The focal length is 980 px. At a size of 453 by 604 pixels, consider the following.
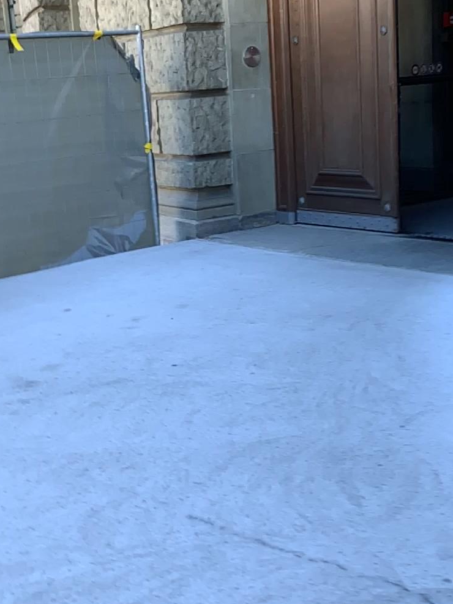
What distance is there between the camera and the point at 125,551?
3023 mm

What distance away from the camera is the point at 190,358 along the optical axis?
4.81 meters

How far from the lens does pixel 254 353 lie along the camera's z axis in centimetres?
479

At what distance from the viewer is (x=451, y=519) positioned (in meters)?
3.08

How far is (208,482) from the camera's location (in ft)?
11.3

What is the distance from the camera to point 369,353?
464cm
